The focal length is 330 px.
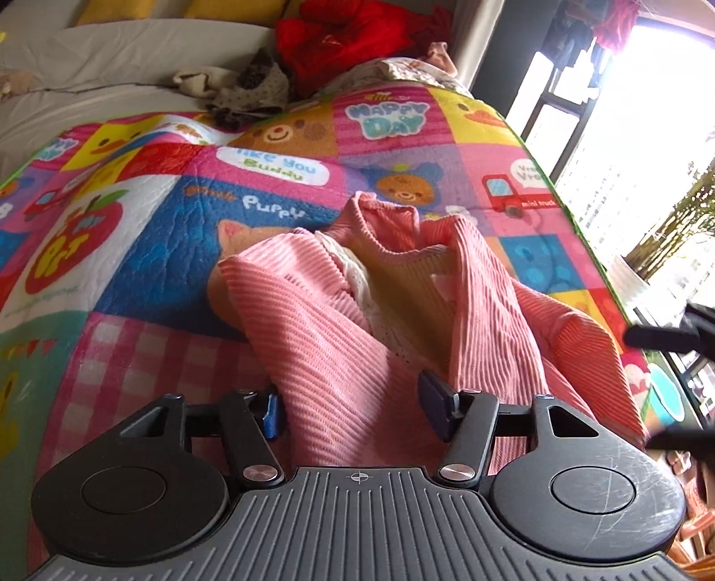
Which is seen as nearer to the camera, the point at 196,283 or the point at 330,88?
the point at 196,283

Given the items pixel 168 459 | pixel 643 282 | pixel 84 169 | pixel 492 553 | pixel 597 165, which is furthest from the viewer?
pixel 597 165

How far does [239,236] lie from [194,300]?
82 millimetres

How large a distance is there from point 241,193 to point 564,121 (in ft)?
10.544

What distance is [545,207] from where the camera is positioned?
0.440 metres

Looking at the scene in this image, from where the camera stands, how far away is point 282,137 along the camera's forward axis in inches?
19.94

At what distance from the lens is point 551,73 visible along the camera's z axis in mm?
2307

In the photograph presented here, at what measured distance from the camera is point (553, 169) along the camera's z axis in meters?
2.465

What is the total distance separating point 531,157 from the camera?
49.5 centimetres

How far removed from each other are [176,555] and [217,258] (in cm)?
22.6

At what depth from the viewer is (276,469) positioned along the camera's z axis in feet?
0.208

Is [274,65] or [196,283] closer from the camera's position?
[196,283]

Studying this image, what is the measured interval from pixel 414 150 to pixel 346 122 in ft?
0.413

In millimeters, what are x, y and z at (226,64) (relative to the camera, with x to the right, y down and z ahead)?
(-449, -788, 874)

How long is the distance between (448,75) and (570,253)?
0.650m

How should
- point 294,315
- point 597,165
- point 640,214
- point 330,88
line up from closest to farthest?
point 294,315 < point 330,88 < point 640,214 < point 597,165

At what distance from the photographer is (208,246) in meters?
0.241

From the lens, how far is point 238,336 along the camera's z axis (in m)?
0.195

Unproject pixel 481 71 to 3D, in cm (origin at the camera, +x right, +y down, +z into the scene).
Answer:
(42.0, -76.2, 89.7)

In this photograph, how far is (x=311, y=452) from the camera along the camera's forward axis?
0.363ft

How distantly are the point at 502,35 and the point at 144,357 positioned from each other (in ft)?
4.197

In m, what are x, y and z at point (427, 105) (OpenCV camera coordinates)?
(0.126, -0.343, 0.528)

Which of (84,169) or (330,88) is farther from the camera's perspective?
(330,88)
